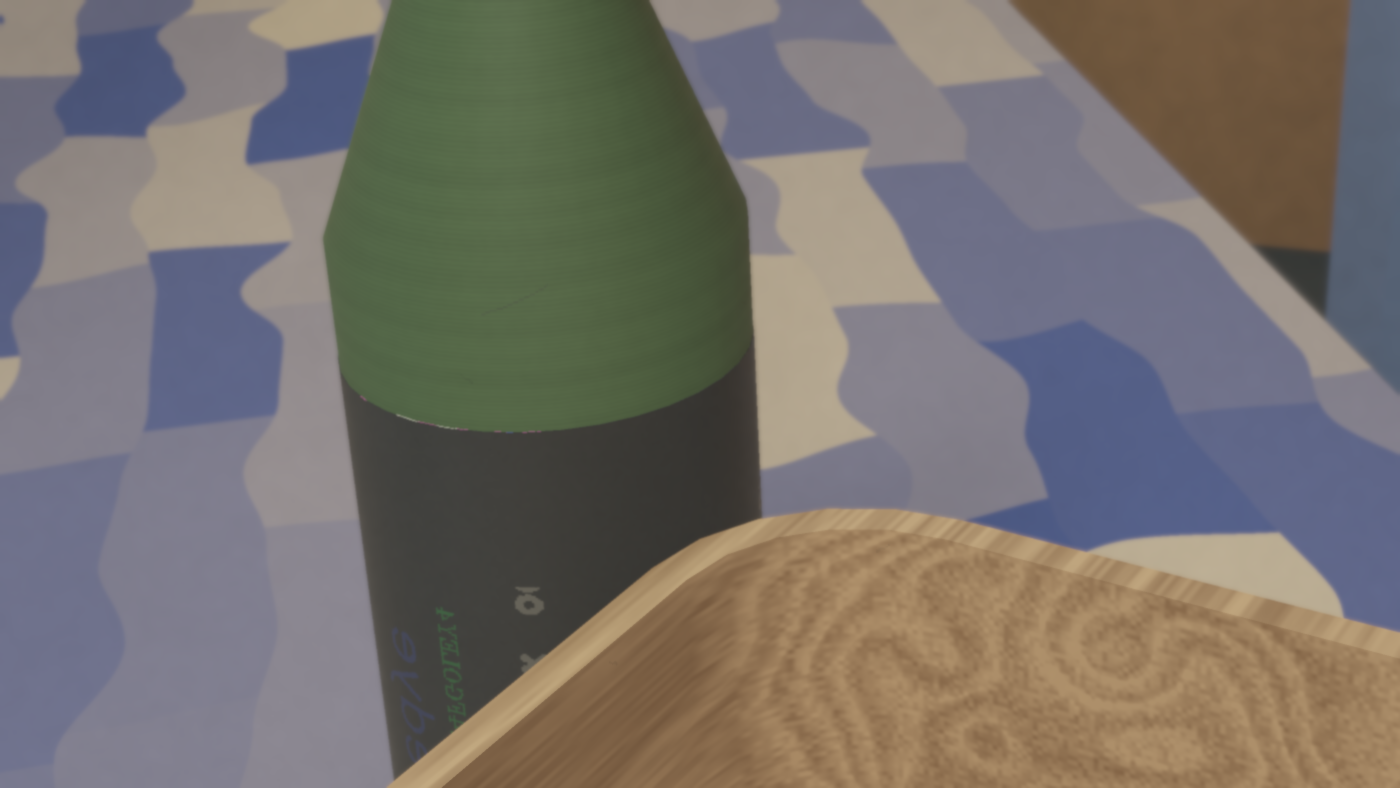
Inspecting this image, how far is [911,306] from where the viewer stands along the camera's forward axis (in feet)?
1.67

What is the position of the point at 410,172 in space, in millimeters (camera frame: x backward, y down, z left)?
(-254, -25, 32)

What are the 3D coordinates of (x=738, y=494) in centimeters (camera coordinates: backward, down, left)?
(-27.8, 1.2, -0.5)

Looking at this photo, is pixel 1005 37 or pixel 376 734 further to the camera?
pixel 1005 37

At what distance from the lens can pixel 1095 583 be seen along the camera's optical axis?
0.23 metres

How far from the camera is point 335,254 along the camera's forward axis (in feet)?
0.87

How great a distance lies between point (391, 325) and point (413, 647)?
4.4 centimetres

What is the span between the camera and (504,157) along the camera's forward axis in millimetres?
250

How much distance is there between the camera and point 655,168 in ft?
0.84

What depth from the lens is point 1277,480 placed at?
43.1 centimetres

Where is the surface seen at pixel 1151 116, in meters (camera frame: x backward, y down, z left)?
(-2.859, -0.347, -0.564)

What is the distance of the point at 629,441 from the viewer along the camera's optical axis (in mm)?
262

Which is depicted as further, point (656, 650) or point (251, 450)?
point (251, 450)

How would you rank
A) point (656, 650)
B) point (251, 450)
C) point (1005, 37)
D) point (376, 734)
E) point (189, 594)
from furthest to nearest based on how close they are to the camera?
1. point (1005, 37)
2. point (251, 450)
3. point (189, 594)
4. point (376, 734)
5. point (656, 650)

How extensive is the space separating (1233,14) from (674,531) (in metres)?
2.62

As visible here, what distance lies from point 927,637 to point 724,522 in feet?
0.12

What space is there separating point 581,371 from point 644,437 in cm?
1.2

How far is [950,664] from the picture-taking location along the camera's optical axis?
250 mm

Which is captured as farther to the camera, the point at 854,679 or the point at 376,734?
the point at 376,734

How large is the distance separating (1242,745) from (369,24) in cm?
53.6

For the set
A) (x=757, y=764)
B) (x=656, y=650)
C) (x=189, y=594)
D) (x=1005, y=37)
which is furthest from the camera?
(x=1005, y=37)

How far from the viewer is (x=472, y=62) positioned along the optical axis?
250 millimetres

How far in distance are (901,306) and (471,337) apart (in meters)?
0.27
